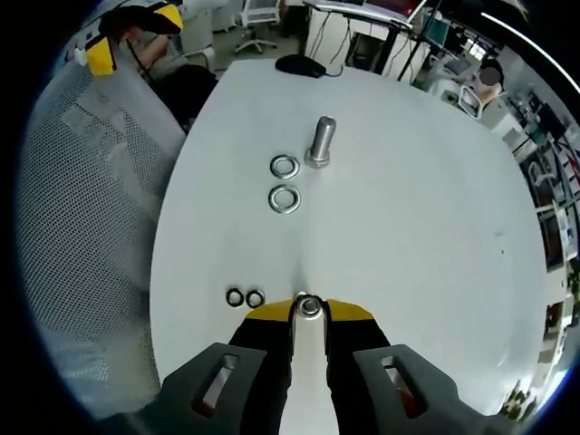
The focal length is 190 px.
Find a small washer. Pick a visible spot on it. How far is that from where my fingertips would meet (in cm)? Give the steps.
Where the fingertips would meet: pixel (319, 292), depth ≈ 12.8 cm
Small washer: pixel (281, 159), depth ≈ 22.9 cm
Ahead = object depth - fingertip depth = 22.9 - 12.8 = 10.1 cm
Right of the fingertips ≈ -3.9 cm
Down from the fingertips ≈ -12.4 cm
Distance = √(ahead² + right² + down²) = √(10.1² + (-3.9)² + (-12.4)²) = 16.5 cm
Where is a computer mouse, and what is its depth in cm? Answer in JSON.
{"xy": [294, 63], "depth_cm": 30.6}
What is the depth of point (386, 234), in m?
0.21
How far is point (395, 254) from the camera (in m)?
0.20
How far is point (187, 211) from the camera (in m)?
0.19
